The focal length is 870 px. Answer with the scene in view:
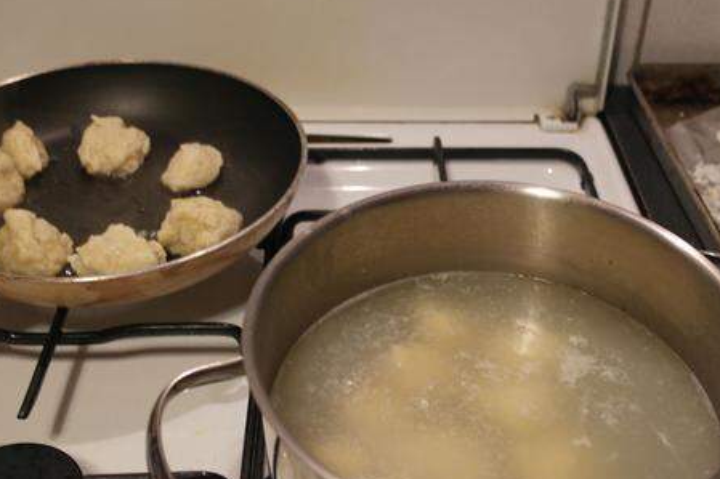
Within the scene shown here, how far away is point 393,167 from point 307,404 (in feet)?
1.15

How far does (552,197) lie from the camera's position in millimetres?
653

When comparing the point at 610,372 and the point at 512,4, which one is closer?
the point at 610,372

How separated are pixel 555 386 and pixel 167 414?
0.92 ft

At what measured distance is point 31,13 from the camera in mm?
920

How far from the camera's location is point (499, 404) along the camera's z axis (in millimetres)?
609

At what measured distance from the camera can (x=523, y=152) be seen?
89cm

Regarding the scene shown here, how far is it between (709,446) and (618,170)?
0.37 metres

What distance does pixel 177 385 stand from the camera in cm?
50

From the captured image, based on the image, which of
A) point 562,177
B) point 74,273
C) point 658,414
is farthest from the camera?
point 562,177

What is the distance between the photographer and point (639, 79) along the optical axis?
3.15 ft

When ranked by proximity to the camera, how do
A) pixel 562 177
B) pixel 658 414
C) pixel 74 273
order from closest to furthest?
pixel 658 414, pixel 74 273, pixel 562 177

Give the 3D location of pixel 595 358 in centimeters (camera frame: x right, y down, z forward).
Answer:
(18, 9, 65)

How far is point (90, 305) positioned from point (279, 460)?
27cm

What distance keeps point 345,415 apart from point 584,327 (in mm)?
204

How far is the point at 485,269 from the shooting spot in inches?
28.3

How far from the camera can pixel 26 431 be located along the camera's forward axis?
2.09 ft

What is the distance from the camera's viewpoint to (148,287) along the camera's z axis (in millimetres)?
663

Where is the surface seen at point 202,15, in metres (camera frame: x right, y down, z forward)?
(-0.16, -0.24, 0.92)

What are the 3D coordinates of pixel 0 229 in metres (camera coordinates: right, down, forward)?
(-0.30, -0.01, 0.75)

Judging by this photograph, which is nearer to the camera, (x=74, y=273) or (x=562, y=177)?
(x=74, y=273)

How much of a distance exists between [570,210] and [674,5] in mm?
407

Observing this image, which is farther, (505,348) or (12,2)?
(12,2)
